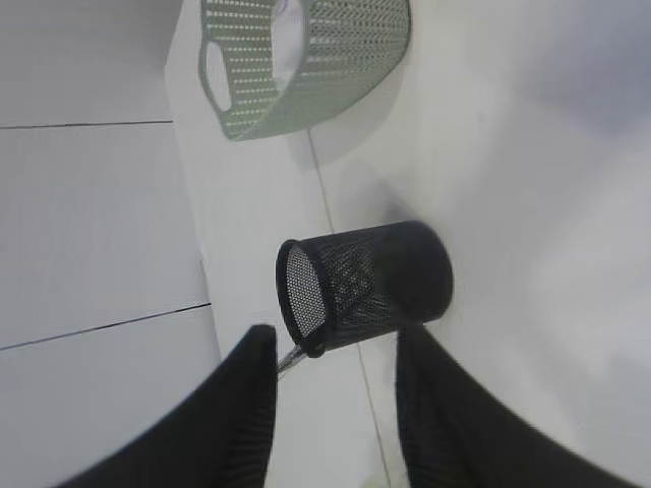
farthest of point (290, 70) and point (476, 65)	point (290, 70)
depth to point (519, 138)	28.6 centimetres
point (369, 83) to point (519, 138) straight line	13.6 centimetres
point (369, 83) z distance from camera	38.2 centimetres
distance camera to point (382, 244)	34.4 centimetres
point (372, 102) distance from viewpoint	41.0 centimetres
